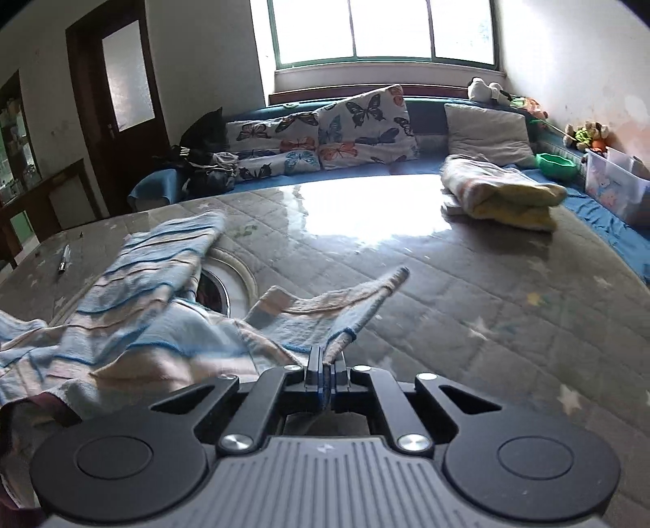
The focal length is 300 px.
what depth is the star-quilted bed at 488,284 at
Reply in plain English.
Answer:
Roughly 0.26 m from the viewpoint.
What's the straight distance from the star-quilted bed at 488,284 over to the spot at pixel 217,64? Reply in plain English.
Answer:
Best guess: 2.17 m.
How distant is the spot at pixel 306,259 from the spot at pixel 83,143? Reply in plain English.
Answer:
Around 2.79 m.
Given the spot at pixel 176,198 and the spot at pixel 326,113, return the one closer to the camera. Reply in plain English.
Answer:
The spot at pixel 176,198 is the nearer one.
What's the z-distance of the spot at pixel 217,64 from the camera? Reply in plain English.
Answer:
1.57 m from the camera.
Which of these two is further from the camera: the spot at pixel 83,143, the spot at pixel 306,259? Reply in plain English.
Answer:
It would be the spot at pixel 83,143.
Which one is more distant from the lens: the spot at pixel 424,46 or the spot at pixel 306,174? Reply in plain English.
Answer:
The spot at pixel 424,46 lies farther out.
Not the pixel distance, the real one: how far is the spot at pixel 176,198 from the spot at pixel 306,174? Reply in plain English.
Answer:
Best guess: 0.70 m.
